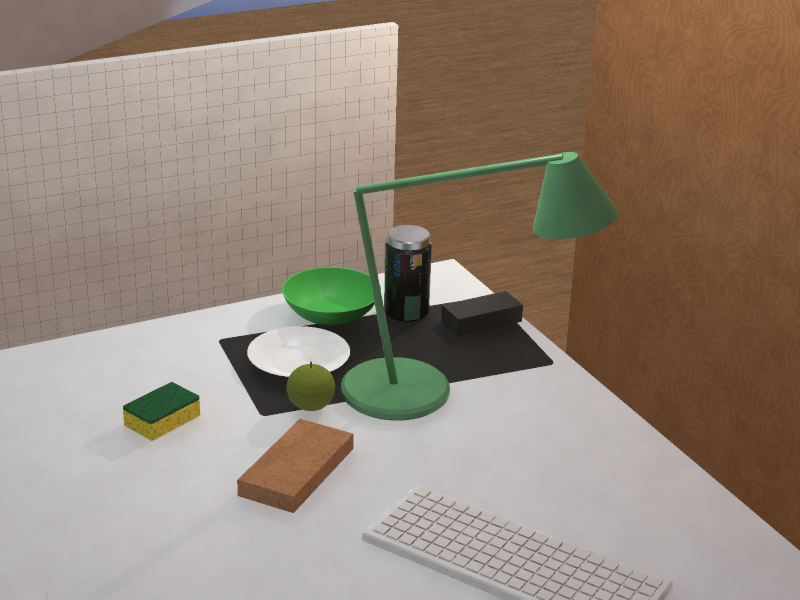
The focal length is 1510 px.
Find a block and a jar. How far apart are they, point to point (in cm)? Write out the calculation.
Block: at (481, 313), depth ≈ 234.3 cm
Jar: at (407, 273), depth ≈ 232.9 cm
Gap across the image ≈ 13.1 cm
Depth gap = 234.3 − 232.9 = 1.4 cm
Distance = √(gap across the image² + depth gap²) = √(13.1² + 1.4²) = 13.2 cm
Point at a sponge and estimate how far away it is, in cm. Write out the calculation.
Location: (161, 411)
Edge pixels: (128, 427), (196, 394)
Apparent size = √((196 − 128)² + (427 − 394)²) = 76 px
Real size ≈ 10.3 cm
Depth = focal length × real size / apparent size = 1510 × 10.3 / 76 = 204.6 cm
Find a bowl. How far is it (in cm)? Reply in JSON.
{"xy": [329, 295], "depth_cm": 242.7}
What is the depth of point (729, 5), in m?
2.197
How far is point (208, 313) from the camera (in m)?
2.384
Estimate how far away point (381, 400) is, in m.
2.129
